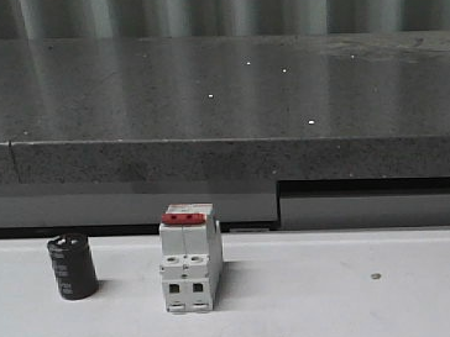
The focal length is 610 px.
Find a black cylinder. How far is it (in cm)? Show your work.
Pixel: (74, 267)
Opposite edges: (64, 233), (81, 299)
Size in the image = sqrt((81 - 64)^2 + (299 - 233)^2) = 68 px
Actual size: about 5.4 cm
Distance from the camera = focal length * actual size / size in the image = 610 * 5.4 / 68 = 48.4 cm
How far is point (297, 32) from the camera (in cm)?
101.2
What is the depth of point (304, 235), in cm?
58.0
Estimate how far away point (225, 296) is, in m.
0.487
